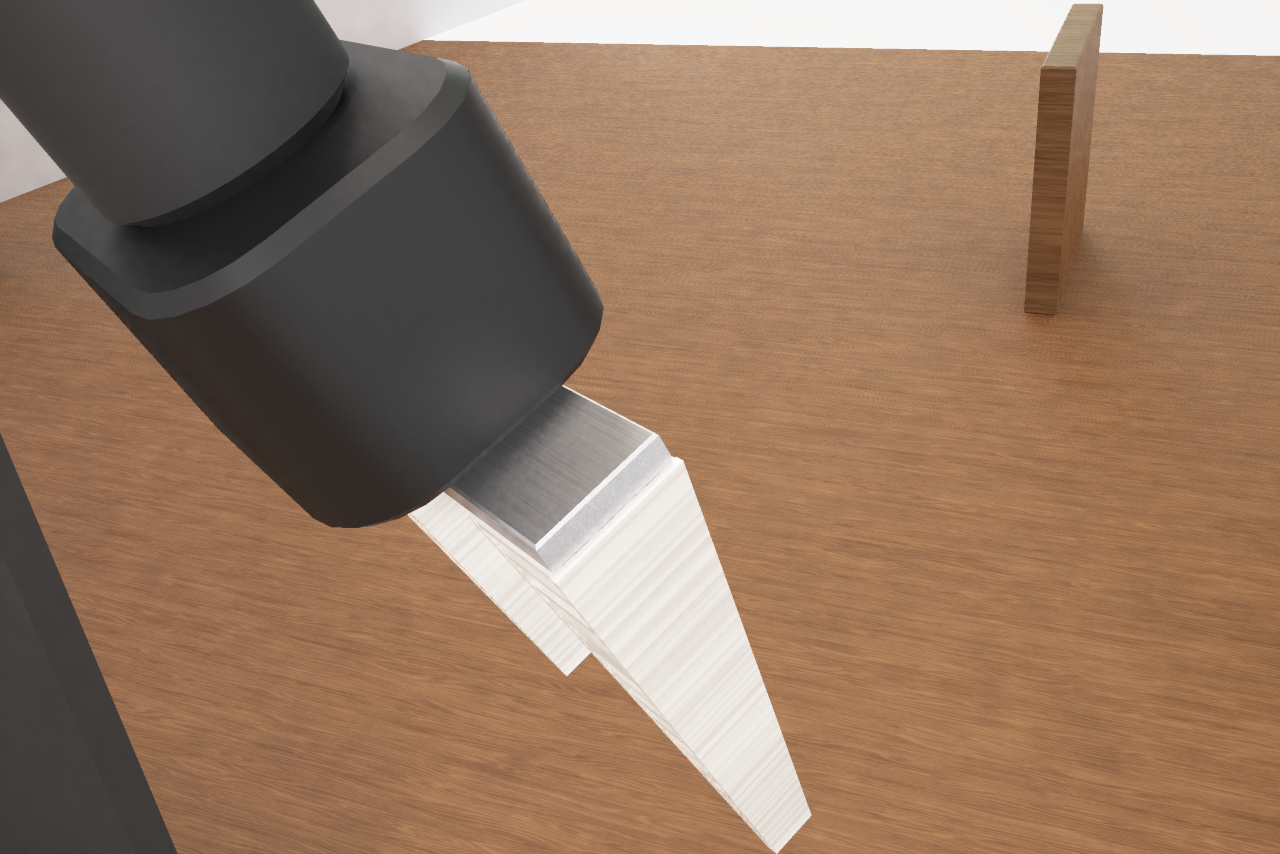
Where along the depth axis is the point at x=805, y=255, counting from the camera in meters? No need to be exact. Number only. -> 3.0
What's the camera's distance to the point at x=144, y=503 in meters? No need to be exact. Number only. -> 2.3
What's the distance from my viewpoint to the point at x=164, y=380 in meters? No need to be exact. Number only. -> 2.7
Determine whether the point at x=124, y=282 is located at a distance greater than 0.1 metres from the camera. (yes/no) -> yes
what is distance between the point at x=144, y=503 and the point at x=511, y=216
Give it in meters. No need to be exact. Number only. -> 2.3
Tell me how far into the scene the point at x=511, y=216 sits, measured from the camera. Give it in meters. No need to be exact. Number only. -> 0.2
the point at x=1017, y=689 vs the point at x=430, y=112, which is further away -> point at x=1017, y=689
